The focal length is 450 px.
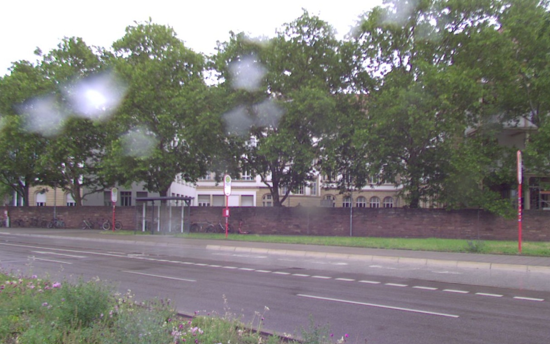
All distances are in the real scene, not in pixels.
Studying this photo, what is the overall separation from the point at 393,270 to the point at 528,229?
83.2 feet

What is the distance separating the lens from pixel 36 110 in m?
43.5

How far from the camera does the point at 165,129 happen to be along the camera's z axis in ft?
117

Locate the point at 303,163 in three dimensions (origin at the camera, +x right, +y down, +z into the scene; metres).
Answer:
(2.15, -0.65, 34.48)

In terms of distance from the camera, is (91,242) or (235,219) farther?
(235,219)

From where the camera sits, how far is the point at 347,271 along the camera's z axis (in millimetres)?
13477

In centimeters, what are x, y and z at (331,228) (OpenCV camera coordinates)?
(453, 439, 3608)

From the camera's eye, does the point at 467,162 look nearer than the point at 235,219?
Yes

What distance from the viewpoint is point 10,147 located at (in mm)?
37288

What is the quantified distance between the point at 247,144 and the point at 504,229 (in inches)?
802

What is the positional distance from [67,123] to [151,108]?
6.89 metres

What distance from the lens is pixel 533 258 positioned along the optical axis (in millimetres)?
14774

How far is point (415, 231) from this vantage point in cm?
3470

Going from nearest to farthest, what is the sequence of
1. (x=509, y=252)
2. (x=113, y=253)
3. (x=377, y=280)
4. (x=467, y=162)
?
(x=377, y=280) → (x=509, y=252) → (x=113, y=253) → (x=467, y=162)

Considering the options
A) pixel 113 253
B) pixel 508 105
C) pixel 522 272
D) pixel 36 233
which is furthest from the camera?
pixel 36 233

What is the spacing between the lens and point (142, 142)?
1322 inches

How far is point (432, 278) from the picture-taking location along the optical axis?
11.9 metres

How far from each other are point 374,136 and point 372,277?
1964 cm

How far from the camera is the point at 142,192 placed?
55.1 m

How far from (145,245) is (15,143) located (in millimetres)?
22446

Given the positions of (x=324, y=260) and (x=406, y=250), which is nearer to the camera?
(x=324, y=260)

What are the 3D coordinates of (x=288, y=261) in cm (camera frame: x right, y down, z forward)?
(50, 325, 1677)

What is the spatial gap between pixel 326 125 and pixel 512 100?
18.2m
